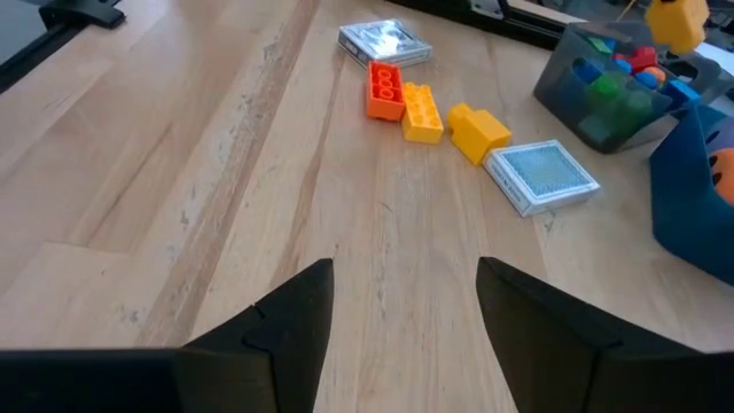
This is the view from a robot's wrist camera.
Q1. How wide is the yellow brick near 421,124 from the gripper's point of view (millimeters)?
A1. 34 mm

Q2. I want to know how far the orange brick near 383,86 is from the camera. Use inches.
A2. 13.8 in

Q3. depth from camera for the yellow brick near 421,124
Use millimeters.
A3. 334 mm

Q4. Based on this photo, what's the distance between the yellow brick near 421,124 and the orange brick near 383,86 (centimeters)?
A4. 5.4 cm

